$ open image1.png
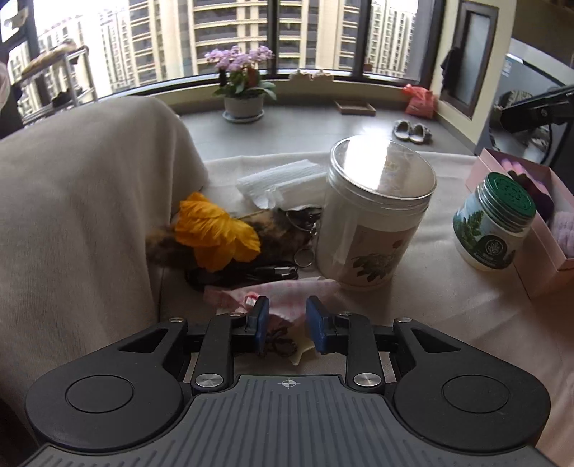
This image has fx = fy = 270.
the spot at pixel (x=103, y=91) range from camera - 5.1 feet
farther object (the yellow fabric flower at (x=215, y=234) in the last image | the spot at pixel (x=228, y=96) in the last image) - the spot at pixel (x=228, y=96) in the last image
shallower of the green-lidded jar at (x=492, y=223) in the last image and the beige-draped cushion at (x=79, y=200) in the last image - the beige-draped cushion
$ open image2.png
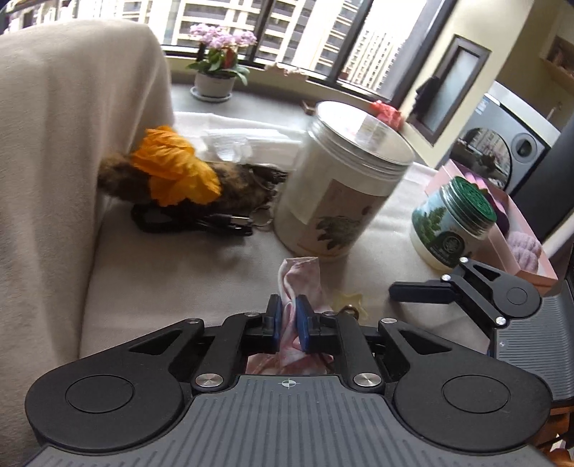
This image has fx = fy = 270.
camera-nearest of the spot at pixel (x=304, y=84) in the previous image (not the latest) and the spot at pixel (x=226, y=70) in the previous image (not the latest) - the spot at pixel (x=226, y=70) in the previous image (not the latest)
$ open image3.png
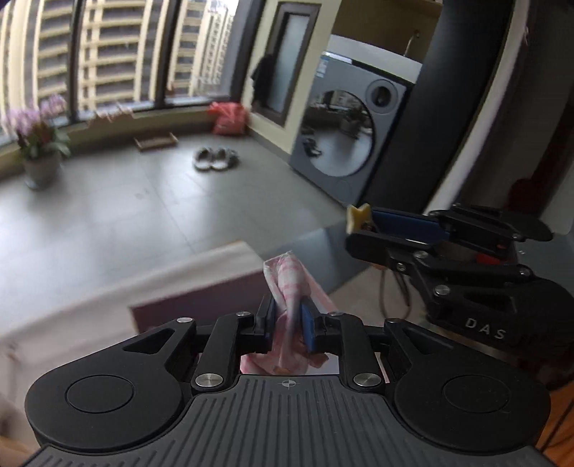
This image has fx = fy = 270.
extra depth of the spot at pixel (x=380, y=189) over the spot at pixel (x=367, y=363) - 4.3 feet
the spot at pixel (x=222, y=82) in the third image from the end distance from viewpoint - 4.9 feet
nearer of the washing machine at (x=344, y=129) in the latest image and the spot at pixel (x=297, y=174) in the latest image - the washing machine at (x=344, y=129) in the latest image
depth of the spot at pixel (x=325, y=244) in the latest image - 4.3 feet
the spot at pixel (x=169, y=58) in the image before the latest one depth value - 4.8 feet
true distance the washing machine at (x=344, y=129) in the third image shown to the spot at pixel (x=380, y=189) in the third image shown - 1.3 feet
